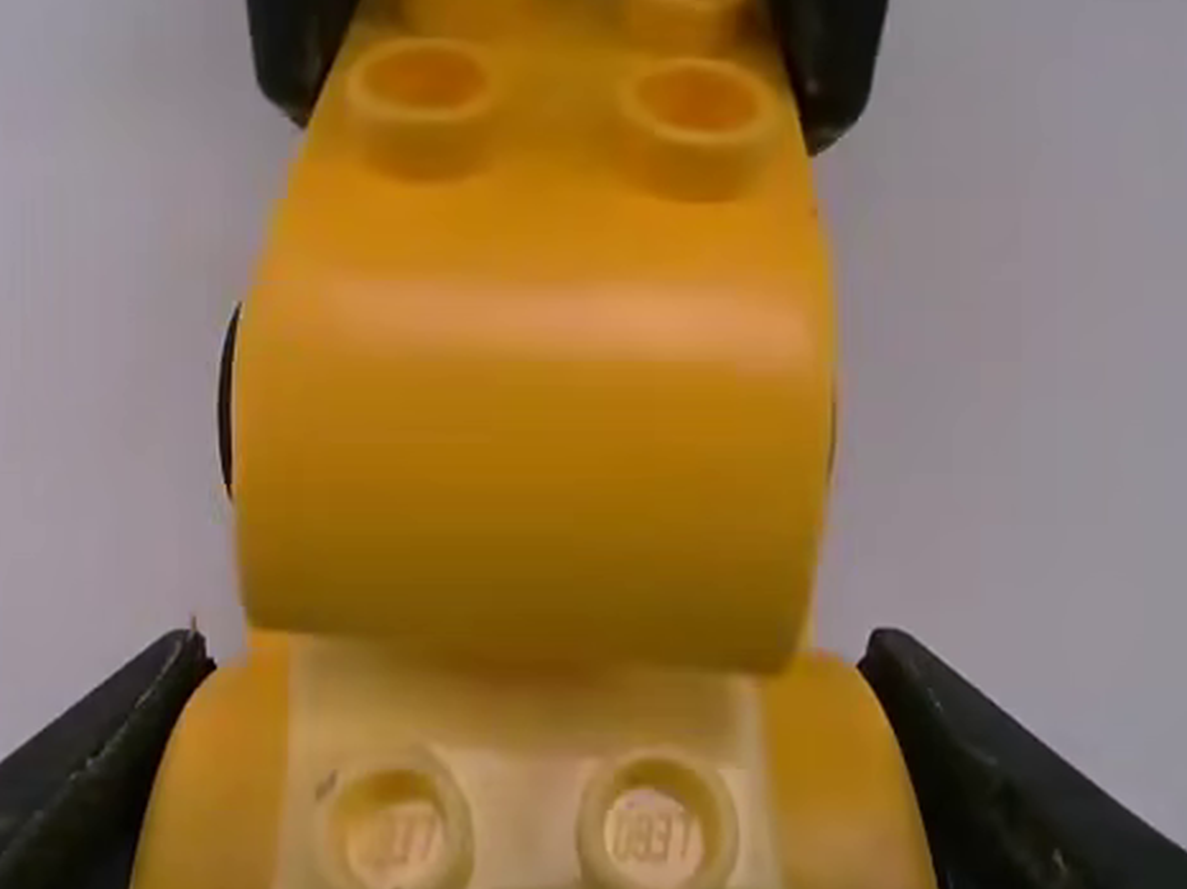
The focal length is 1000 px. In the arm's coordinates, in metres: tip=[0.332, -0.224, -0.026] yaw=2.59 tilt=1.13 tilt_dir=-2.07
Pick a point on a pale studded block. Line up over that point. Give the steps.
Pale studded block: at (531, 831)
Going straight down, the gripper lands at: (518, 691)
Error right in the picture ≈ 0.004 m
Error up in the picture ≈ -0.018 m
Picture right, in the arm's axes = (cos(yaw), sin(yaw)) = (cos(2.59), sin(2.59)) = (-0.852, 0.524)
Picture up, in the arm's axes = (-sin(yaw), cos(yaw)) = (-0.524, -0.852)
Move = error right × picture right + error up × picture up = 0.004 × (-0.852, 0.524) + (-0.018) × (-0.524, -0.852) = (0.006, 0.017) m
Goal = tip + move = (0.332, -0.224) + (0.006, 0.017) = (0.338, -0.207) m
Distance to move = √(0.006² + 0.017²) = 0.018 m
Lined up already (within 0.02 m)? 0.018 < 0.02, so yes
